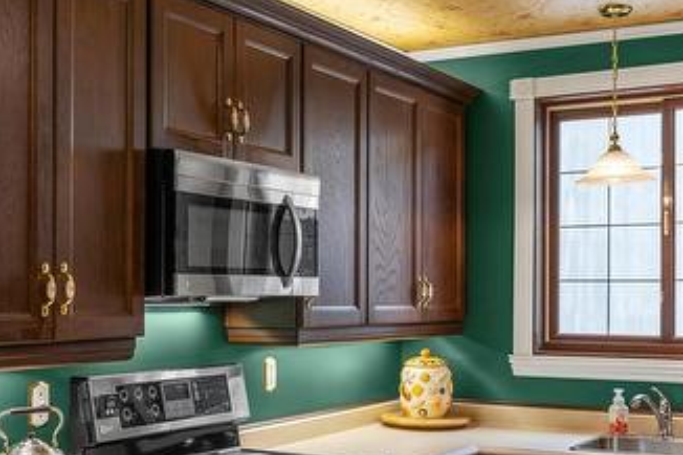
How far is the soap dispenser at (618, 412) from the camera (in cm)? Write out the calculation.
Opposite edges: (618, 387), (618, 436)
Actual size ≈ 18.8 cm
Size in the image = 436 - 387 = 49 px
Focal length ≈ 1020 px
Distance from the camera = focal length × actual size / size in the image = 1020 × 18.8 / 49 = 391.3 cm
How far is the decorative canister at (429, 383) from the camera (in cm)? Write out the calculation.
Opposite edges: (425, 348), (425, 419)
Actual size ≈ 29.0 cm
Size in the image = 419 - 348 = 71 px
Distance from the camera = focal length × actual size / size in the image = 1020 × 29.0 / 71 = 416.6 cm
